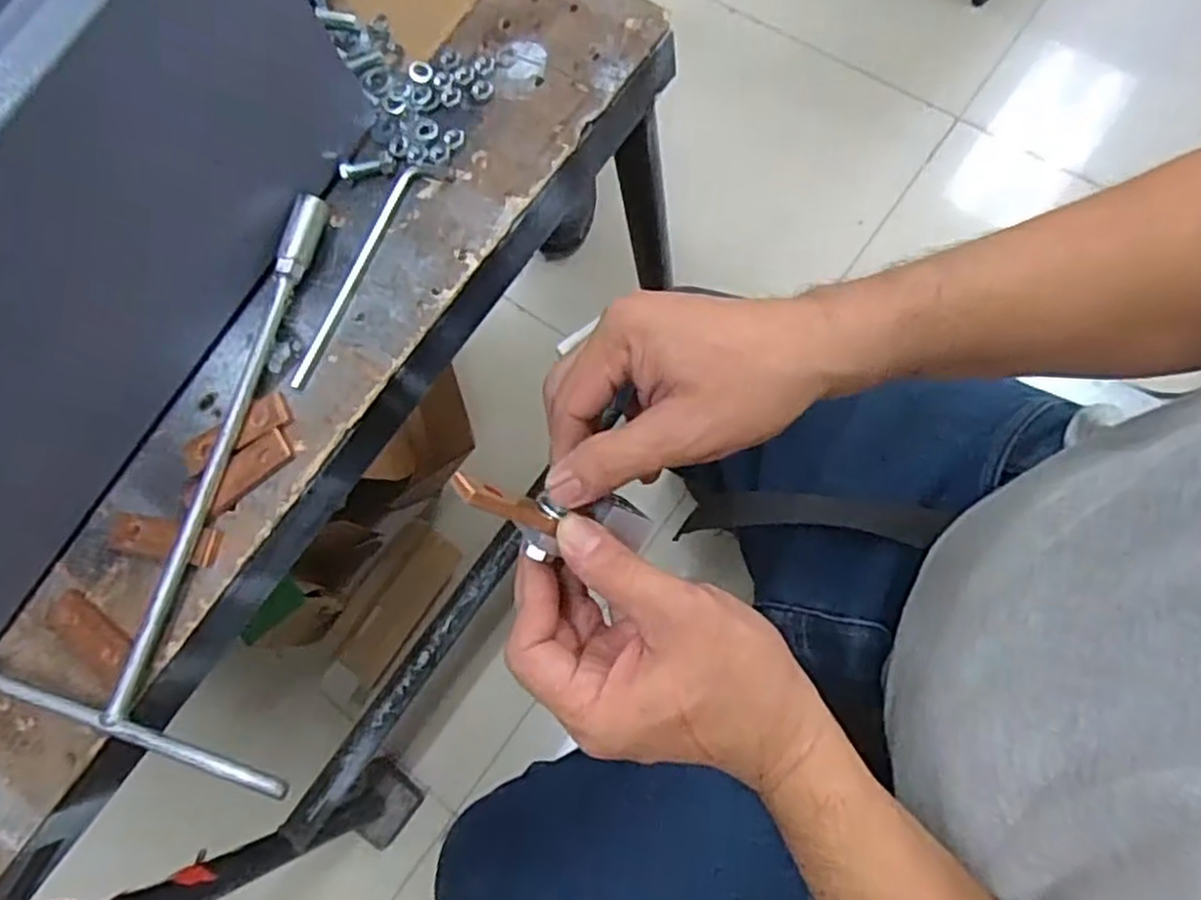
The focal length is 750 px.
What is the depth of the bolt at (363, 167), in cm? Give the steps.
Opposite edges: (338, 174), (395, 163)
Real size: about 3.3 cm
Size in the image = sqrt((395 - 338)^2 + (174 - 163)^2) = 58 px
Distance = focal length * real size / size in the image = 750 * 3.3 / 58 = 42.7 cm
